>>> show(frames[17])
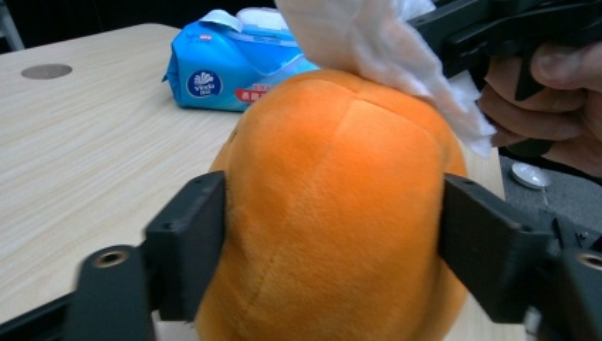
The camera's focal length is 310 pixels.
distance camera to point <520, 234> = 64 millimetres
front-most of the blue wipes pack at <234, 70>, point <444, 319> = point <444, 319>
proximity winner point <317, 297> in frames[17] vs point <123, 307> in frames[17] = point <123, 307> in frames[17]
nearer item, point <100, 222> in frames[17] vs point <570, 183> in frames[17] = point <100, 222> in frames[17]
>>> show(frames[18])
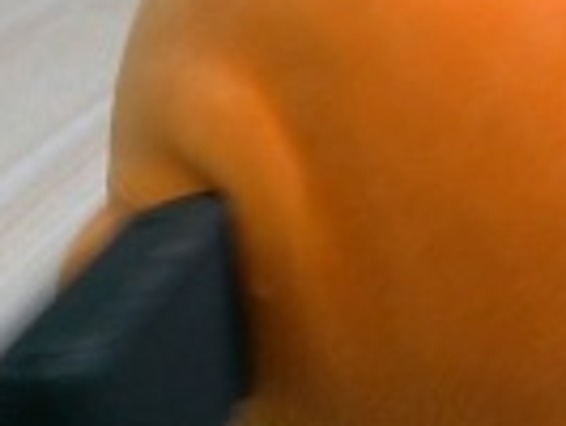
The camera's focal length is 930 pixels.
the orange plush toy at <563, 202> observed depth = 72 millimetres
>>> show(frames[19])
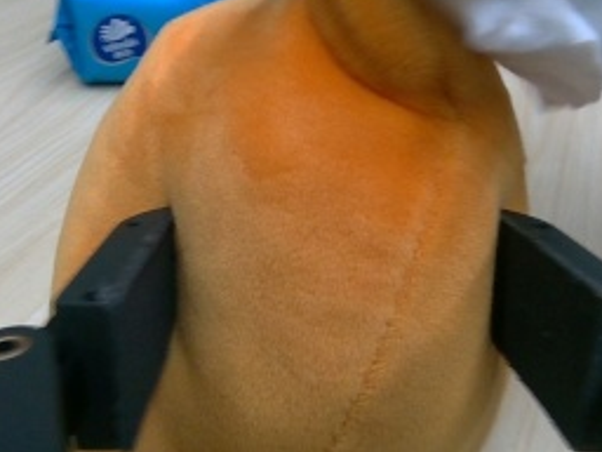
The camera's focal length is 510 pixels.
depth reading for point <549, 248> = 82 millimetres
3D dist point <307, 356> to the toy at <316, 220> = 21 millimetres
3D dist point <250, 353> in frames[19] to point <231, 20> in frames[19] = 60 millimetres
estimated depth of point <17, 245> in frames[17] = 185 millimetres
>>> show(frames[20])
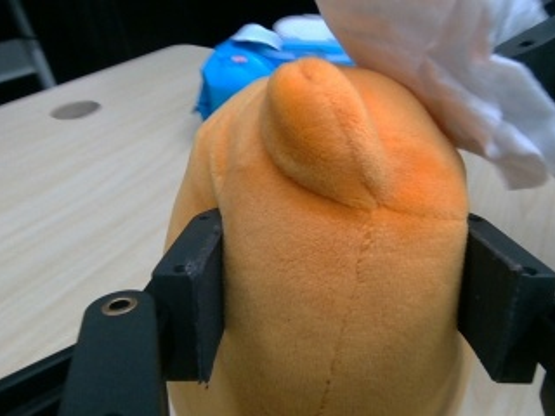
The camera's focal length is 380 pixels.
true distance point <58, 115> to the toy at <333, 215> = 442 millimetres
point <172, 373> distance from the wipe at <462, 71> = 84 millimetres
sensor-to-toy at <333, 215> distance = 75 millimetres
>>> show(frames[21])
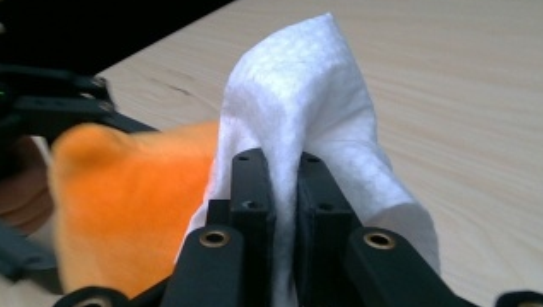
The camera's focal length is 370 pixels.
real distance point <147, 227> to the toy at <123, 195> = 13 millimetres
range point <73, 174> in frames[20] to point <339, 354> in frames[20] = 320 millimetres
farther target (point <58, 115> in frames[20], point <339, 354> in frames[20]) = point <58, 115> in frames[20]
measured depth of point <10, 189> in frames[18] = 197 millimetres
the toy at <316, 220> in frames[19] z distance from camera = 81 millimetres
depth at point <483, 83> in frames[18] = 74 millimetres
